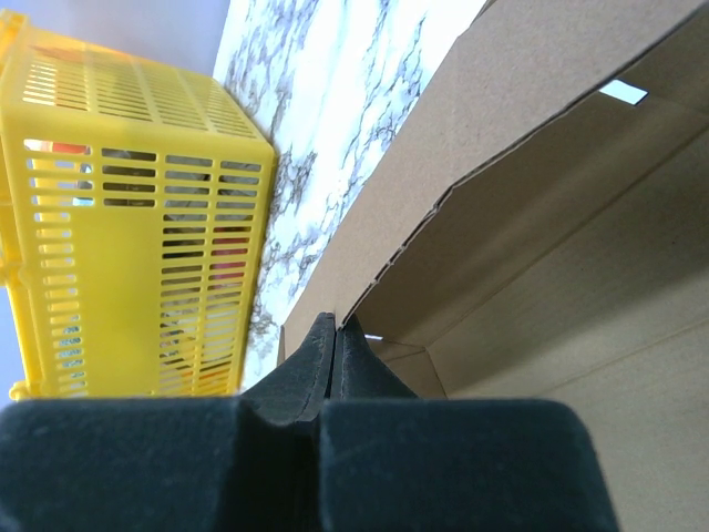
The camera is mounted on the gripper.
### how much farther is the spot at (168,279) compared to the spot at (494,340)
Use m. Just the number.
0.236

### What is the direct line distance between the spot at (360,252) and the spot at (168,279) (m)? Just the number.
0.375

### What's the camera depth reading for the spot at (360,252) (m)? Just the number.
0.136

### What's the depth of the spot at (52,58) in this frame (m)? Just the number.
0.421

